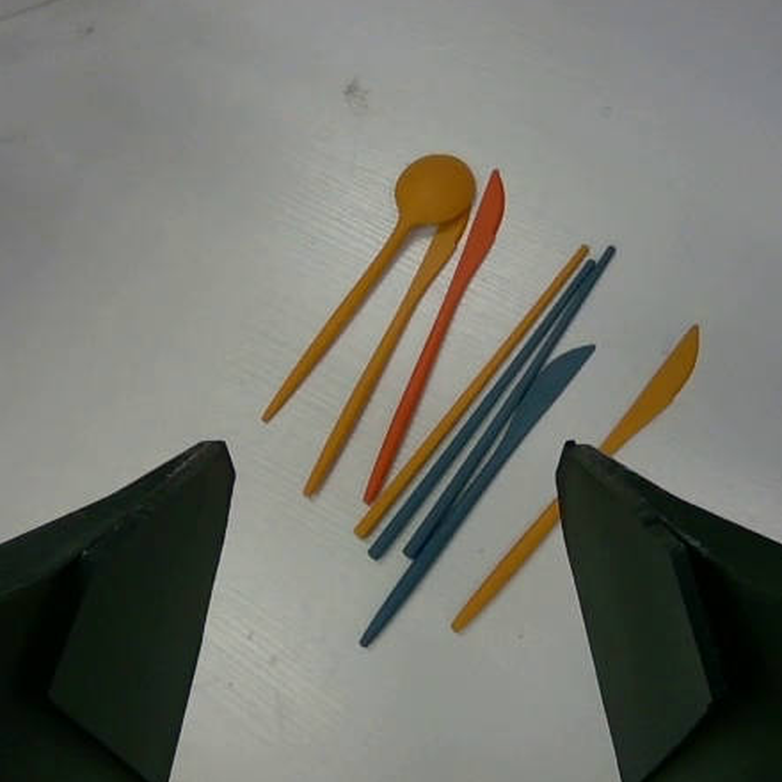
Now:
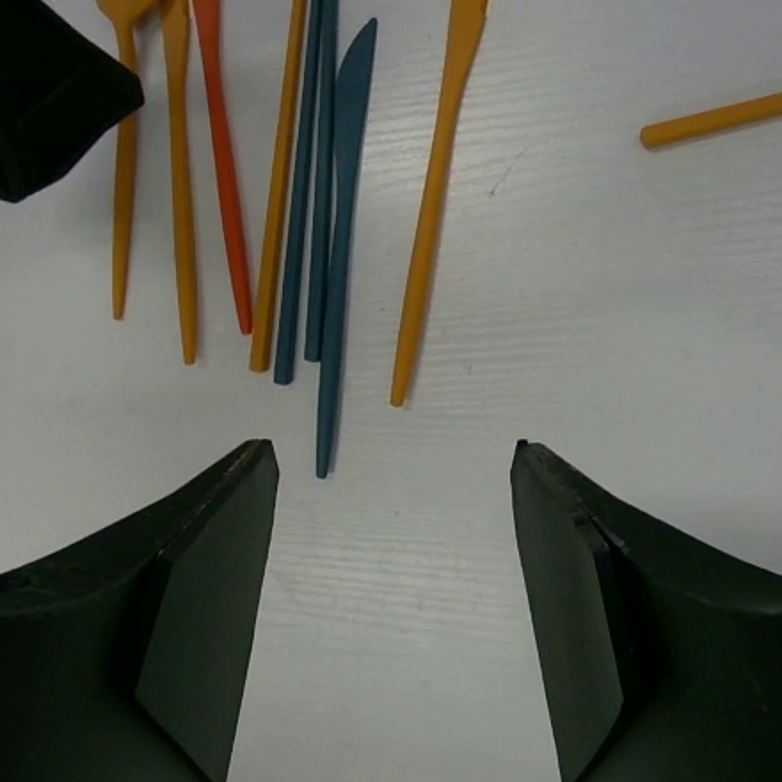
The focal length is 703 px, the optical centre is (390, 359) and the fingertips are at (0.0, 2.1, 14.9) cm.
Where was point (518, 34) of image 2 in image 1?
[686, 428]
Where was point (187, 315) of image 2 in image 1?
[326, 458]
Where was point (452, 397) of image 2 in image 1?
[498, 647]
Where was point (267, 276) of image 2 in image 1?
[407, 472]
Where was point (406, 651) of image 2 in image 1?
out of view
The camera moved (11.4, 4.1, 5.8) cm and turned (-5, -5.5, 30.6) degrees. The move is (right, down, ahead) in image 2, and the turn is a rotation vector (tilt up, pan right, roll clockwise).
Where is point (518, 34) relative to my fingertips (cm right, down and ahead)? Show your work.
Same point in image 1: (686, 428)
Lens distortion: small
With the camera's turn undone = (686, 428) rotated by (5, 5.5, -30.6) degrees = (745, 184)
Parallax in x = 745 - 518 = 227 px
Pixels from centre = 745 - 390 = 355 px
Depth = (focal length · move right - pixels from centre · move ahead) / parallax = (703 · 11.4 - 355 · 5.8) / 227 = (8014.2 - 2059) / 227 = 5955.2 / 227 = 26.2 cm
Right of the camera = (x - centre x) · depth / focal length = (518 - 390) · 26.2 / 703 = 4.8 cm
Down from the camera = (y - centre y) · depth / focal length = (34 - 359) · 26.2 / 703 = -12.1 cm
Offset = (right, down, depth) - fingertips = (4.8, -12.1, 26.2) - (0.0, 2.1, 14.9) = (4.8, -14.2, 11.3) cm
If I closed now, would that point be between the fingertips? no
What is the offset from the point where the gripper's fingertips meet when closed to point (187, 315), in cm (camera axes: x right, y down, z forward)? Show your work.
Same point in image 1: (326, 458)
Lens distortion: small
With the camera's turn undone = (326, 458) rotated by (5, 5.5, -30.6) degrees = (434, 400)
Parallax in x = 434 - 187 = 247 px
Pixels from centre = 434 - 390 = 44 px
Depth = (focal length · move right - pixels from centre · move ahead) / parallax = (703 · 11.4 - 44 · 5.8) / 247 = (8014.2 - 255.2) / 247 = 7759 / 247 = 31.4 cm
Right of the camera = (x - centre x) · depth / focal length = (187 - 390) · 31.4 / 703 = -9.1 cm
Down from the camera = (y - centre y) · depth / focal length = (315 - 359) · 31.4 / 703 = -2.0 cm
Offset = (right, down, depth) - fingertips = (-9.1, -2.0, 31.4) - (0.0, 2.1, 14.9) = (-9.1, -4.1, 16.5) cm
If I closed now, would that point be between the fingertips? no
